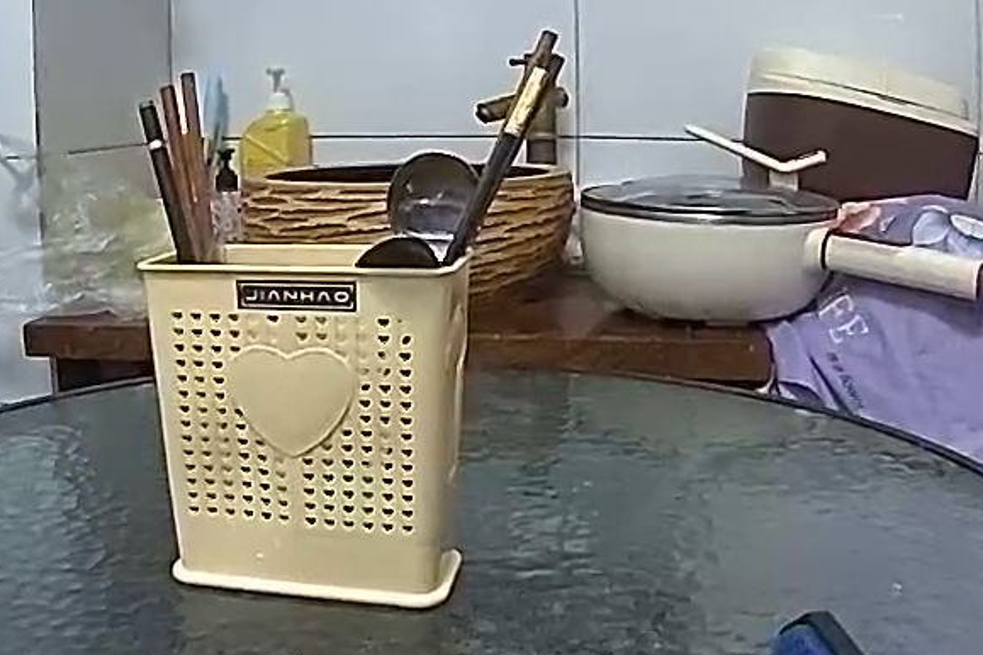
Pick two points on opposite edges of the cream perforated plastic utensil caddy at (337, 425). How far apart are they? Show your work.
Physical span ≈ 13.5 cm
Edges: (162, 425), (457, 425)
Apparent span = 457 - 162 = 295 px
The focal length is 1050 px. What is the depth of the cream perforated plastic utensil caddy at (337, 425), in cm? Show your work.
Distance from the camera = focal length * physical span / apparent span = 1050 * 13.5 / 295 = 48.1 cm
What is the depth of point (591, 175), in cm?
141.5
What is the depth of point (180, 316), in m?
0.460
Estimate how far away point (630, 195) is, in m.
1.053
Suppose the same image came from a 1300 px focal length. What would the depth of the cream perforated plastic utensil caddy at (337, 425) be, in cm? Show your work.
Distance from the camera = focal length * physical span / apparent span = 1300 * 13.5 / 295 = 59.5 cm
